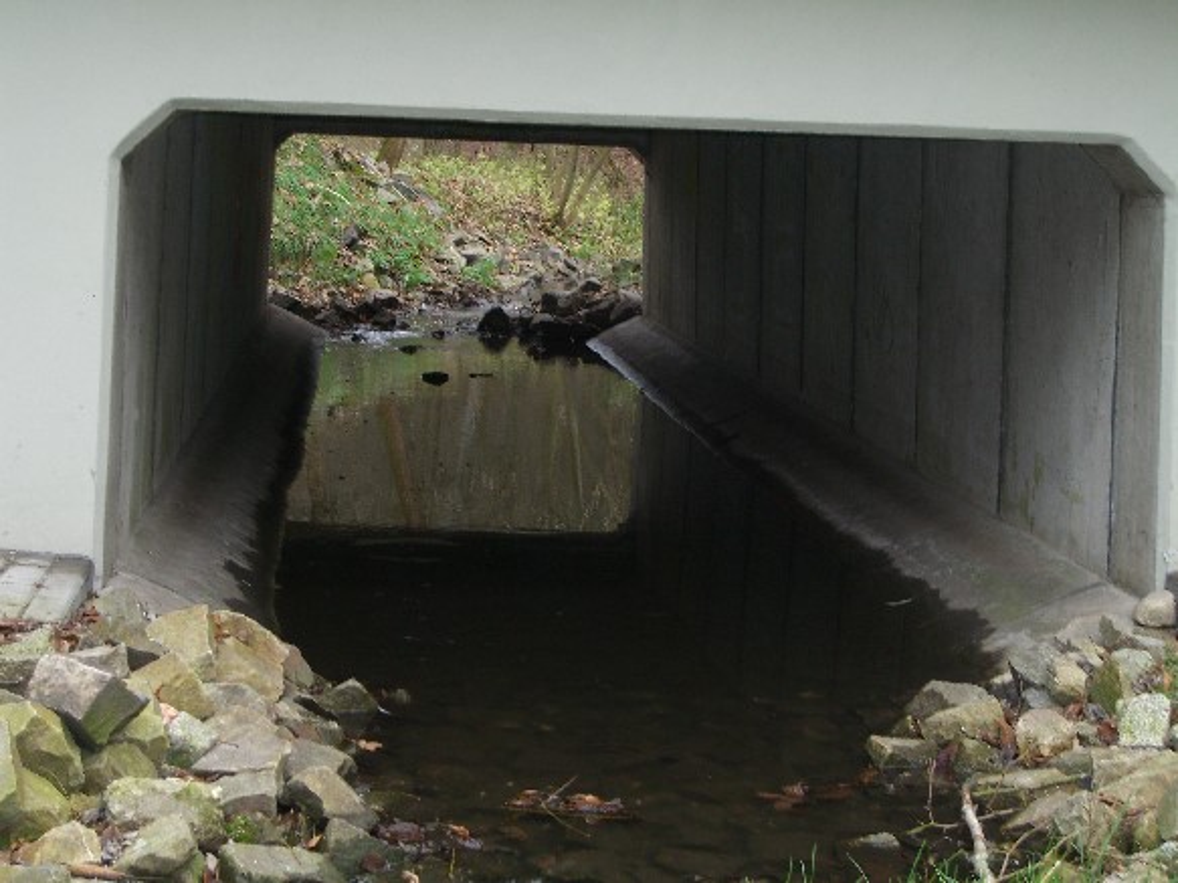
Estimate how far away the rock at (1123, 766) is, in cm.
696.9
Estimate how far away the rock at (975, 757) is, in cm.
751.6
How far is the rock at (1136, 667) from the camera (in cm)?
826.6
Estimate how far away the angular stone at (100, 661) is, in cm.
761.9
